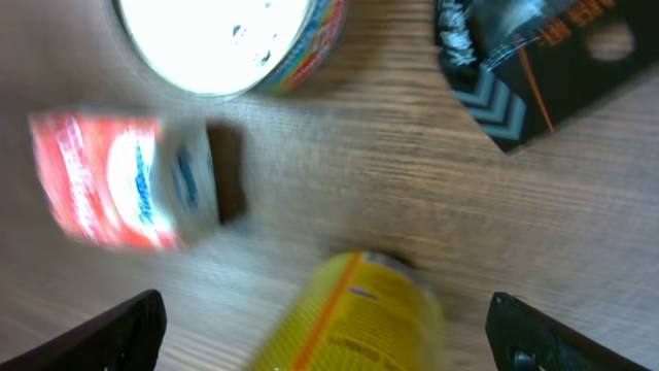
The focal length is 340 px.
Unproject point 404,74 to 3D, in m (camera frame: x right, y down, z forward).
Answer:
(0.028, -0.039, 0.119)

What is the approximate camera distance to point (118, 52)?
0.504 feet

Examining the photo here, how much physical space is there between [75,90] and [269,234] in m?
0.124

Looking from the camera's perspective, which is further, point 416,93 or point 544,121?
point 416,93

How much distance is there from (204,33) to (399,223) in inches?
3.74

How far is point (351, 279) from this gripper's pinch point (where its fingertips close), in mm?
18

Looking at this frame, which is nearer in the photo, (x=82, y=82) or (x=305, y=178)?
(x=305, y=178)

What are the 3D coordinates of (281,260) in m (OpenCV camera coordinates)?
(-0.020, 0.034, 0.151)

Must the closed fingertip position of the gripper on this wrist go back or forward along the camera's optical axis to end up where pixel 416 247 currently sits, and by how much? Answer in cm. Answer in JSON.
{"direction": "forward", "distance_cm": 3.6}

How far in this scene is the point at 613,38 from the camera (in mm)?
89

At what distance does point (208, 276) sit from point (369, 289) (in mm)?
94

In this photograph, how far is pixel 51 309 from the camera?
210 millimetres

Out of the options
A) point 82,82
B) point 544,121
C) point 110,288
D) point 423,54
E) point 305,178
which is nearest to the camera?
point 544,121

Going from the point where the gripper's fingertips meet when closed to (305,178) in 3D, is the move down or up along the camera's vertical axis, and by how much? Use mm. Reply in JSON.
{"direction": "up", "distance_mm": 37}

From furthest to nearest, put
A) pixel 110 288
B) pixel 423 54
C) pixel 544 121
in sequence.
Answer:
pixel 110 288 → pixel 423 54 → pixel 544 121

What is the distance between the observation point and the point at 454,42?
9.8 centimetres

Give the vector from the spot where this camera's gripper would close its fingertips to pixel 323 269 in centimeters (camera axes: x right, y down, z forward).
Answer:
(-0.1, -0.1, 4.0)

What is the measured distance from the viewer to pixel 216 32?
10.2 centimetres

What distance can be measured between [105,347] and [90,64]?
14.6cm

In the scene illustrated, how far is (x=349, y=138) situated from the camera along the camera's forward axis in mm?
129

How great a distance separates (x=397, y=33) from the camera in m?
0.116

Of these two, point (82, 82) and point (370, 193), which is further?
point (82, 82)

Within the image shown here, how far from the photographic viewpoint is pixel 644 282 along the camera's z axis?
110 mm

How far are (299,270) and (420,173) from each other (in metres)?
0.068

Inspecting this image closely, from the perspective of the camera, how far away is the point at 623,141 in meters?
0.103

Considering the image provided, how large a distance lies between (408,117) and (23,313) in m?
0.274

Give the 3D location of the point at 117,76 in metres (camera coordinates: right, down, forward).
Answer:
(-0.099, -0.051, 0.157)
